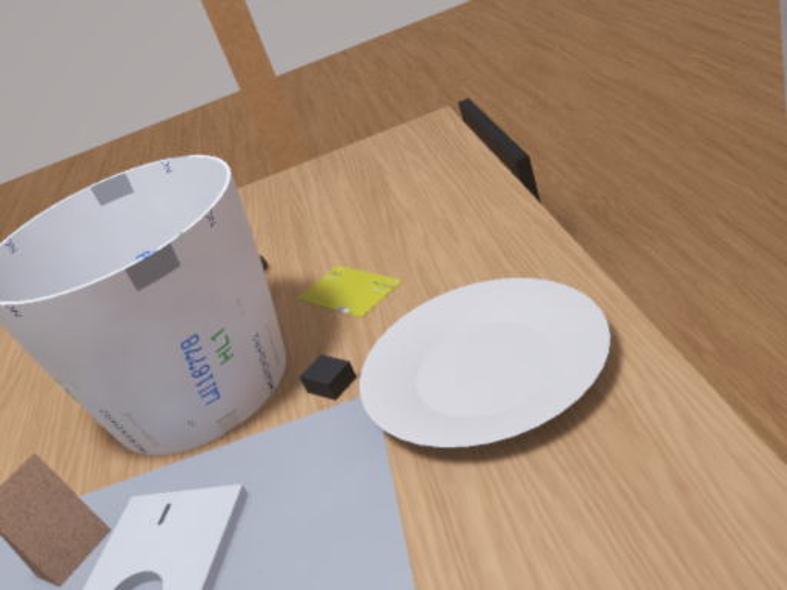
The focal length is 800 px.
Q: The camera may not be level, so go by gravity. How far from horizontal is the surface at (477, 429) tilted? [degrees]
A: Around 19 degrees
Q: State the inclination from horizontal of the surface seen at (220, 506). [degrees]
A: Around 0 degrees
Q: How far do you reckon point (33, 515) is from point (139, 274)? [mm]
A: Around 171 millimeters
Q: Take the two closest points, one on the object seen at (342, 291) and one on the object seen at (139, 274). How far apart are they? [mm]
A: Around 46 millimeters
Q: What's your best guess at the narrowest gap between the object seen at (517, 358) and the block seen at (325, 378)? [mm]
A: Around 14 millimeters
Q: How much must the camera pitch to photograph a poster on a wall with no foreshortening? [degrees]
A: Around 31 degrees
